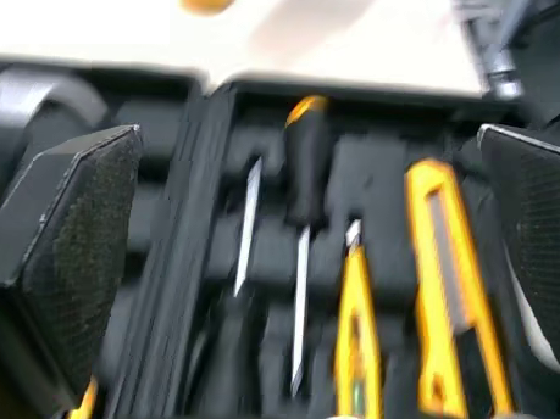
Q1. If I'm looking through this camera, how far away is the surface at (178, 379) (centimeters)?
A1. approx. 17.2 centimeters

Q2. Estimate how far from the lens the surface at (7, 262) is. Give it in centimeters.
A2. approx. 5.7 centimeters

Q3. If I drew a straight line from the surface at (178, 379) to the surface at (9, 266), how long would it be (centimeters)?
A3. approx. 12.8 centimeters

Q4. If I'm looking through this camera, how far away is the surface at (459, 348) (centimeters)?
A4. approx. 18.5 centimeters

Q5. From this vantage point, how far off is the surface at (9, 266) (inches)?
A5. approx. 2.2 inches

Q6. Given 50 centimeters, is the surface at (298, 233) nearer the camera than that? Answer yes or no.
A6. yes

